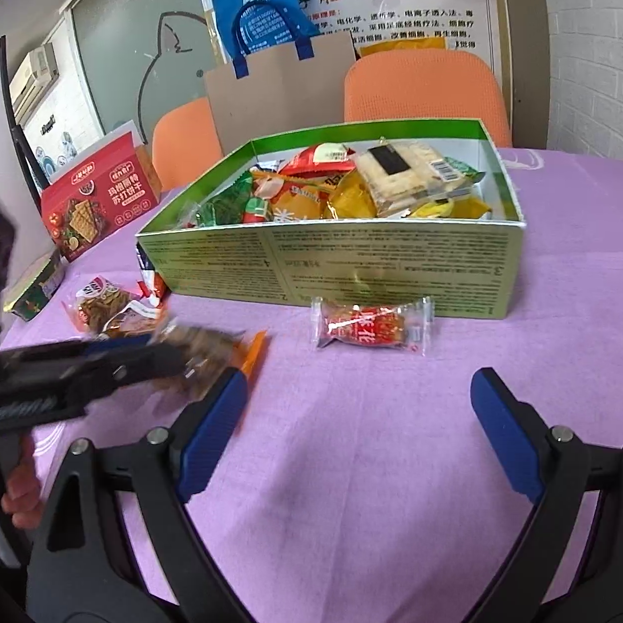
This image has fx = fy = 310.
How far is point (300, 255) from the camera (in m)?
0.174
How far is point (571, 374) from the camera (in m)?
0.136
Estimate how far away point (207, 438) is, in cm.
7.4
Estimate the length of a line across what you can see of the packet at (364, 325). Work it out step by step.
Real size ≈ 7.1 cm
Edge pixels: (311, 325), (431, 325)
Size in the image = 431 - 311 = 120 px
